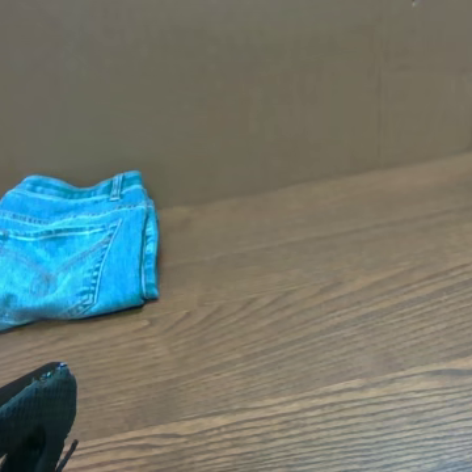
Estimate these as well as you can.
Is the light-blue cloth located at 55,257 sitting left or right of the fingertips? left
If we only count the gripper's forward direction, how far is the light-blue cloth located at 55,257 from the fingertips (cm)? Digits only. 32.3
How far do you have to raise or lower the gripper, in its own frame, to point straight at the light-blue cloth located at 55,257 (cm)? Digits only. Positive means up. -14.5
